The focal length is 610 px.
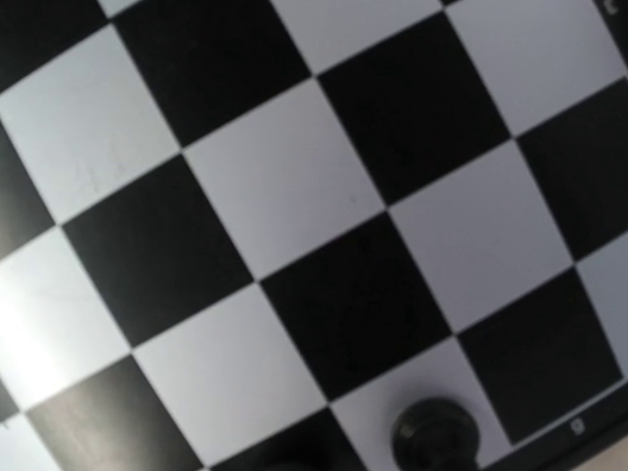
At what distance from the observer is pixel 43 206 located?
125 mm

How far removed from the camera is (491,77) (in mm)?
125

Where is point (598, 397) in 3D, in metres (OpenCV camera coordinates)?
(0.067, 0.038, 0.133)

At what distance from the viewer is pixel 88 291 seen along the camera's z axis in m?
0.127

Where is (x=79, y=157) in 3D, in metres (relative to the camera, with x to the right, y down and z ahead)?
(-0.050, -0.017, 0.124)

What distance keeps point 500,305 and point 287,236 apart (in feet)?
0.161

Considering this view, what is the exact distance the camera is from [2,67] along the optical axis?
0.399 ft

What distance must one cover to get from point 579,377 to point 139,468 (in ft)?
0.340

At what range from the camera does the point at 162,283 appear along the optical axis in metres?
0.127

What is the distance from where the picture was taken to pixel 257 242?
127 millimetres

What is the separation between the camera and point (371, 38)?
124 millimetres

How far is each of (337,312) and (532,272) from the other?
0.044 meters

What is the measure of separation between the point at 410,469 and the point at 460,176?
0.064 meters

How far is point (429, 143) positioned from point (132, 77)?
0.064 meters

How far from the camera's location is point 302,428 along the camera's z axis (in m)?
0.131

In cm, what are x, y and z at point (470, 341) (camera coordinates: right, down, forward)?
(3.4, 2.3, 13.0)

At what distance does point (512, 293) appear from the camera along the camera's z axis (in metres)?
0.130
